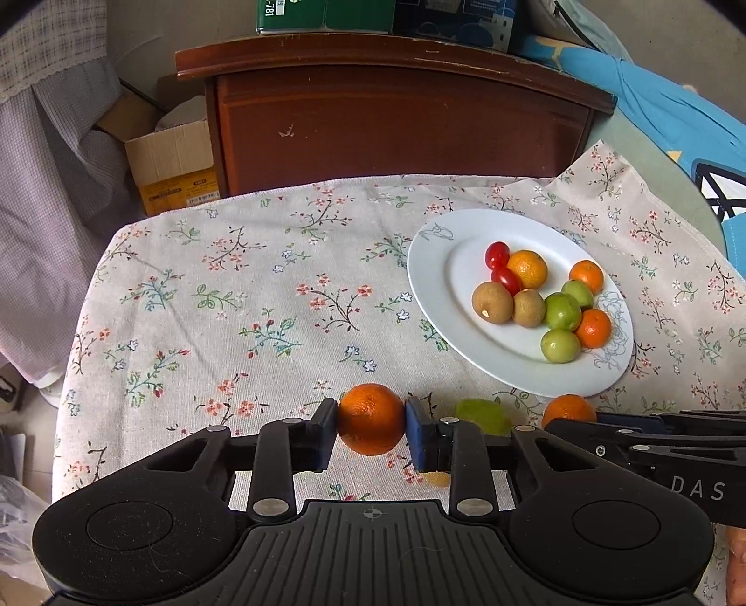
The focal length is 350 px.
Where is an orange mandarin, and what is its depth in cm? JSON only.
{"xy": [371, 418], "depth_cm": 13.7}
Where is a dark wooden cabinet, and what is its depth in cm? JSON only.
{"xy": [395, 121], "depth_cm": 30.2}
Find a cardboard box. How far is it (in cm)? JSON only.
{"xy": [173, 162], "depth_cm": 36.4}
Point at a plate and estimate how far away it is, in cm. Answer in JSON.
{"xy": [433, 274], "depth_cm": 25.6}
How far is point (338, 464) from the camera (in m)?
0.172
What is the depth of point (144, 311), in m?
0.221
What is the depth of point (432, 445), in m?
0.103
